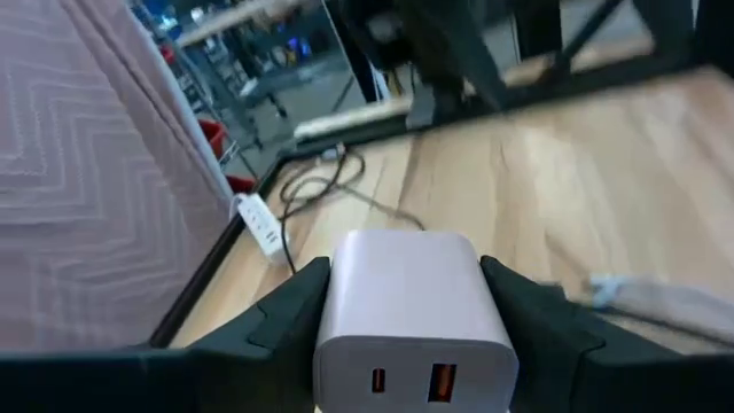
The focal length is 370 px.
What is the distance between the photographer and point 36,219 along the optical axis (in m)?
0.906

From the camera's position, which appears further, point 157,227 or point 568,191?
point 157,227

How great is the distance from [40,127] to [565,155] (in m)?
1.197

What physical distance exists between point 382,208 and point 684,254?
0.348 m

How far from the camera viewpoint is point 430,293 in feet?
0.297

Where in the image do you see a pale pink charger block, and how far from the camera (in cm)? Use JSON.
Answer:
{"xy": [410, 309], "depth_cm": 8.5}

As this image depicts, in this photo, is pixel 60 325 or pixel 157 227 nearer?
pixel 60 325

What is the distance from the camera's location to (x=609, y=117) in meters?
0.511

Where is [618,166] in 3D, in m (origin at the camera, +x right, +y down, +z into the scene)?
(0.295, -0.051, 0.438)

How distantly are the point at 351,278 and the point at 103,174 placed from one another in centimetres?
123.8

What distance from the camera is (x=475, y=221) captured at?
0.461m

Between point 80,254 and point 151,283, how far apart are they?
0.717 ft

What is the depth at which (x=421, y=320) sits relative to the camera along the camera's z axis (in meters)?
0.082

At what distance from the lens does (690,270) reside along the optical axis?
31.8 cm

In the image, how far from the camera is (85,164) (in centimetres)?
101.9

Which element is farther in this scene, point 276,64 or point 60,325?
point 276,64

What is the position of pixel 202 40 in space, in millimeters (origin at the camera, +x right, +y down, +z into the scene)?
(-1270, -1280, 2787)

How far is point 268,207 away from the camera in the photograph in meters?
0.684
